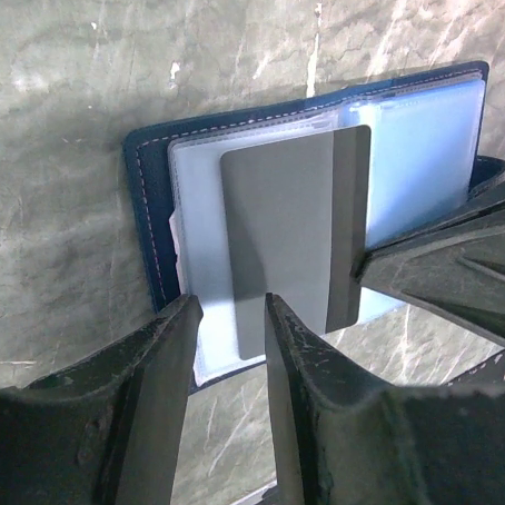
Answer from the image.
> I need to center on the grey card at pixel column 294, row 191. Shift left or right?
right
> How far is the grey card in front of your fingers, counting only the direction they point? Measure in mm.
27
